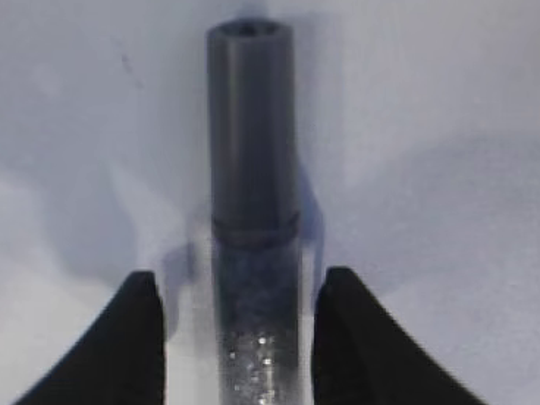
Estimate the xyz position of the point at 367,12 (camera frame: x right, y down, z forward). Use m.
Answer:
(0.015, -0.029, 0.107)

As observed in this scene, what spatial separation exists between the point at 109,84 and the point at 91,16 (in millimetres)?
11

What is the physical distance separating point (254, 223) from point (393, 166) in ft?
0.086

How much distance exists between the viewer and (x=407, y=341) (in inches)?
3.77

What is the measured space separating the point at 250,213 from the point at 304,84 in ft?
0.072

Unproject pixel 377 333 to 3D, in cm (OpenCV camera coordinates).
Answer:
(1.4, 1.7, 9.7)

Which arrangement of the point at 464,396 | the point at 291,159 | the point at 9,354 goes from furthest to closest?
the point at 9,354
the point at 291,159
the point at 464,396

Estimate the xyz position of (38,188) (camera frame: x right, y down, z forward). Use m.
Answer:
(-0.038, -0.002, 0.117)

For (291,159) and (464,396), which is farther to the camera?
(291,159)

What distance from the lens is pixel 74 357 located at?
0.090 m

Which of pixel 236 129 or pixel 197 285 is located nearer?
pixel 236 129

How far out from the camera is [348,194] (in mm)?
121

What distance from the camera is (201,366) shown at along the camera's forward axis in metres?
0.135

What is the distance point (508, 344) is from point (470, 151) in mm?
40

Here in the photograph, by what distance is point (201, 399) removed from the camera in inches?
5.47

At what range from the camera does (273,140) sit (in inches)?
4.09

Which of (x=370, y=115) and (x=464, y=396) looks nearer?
(x=464, y=396)

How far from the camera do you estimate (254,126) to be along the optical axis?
0.102 metres

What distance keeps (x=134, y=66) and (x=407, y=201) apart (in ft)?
0.165

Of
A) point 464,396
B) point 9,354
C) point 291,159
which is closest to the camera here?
point 464,396

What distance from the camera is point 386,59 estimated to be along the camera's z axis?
11.0 centimetres

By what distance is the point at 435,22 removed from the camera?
108 millimetres
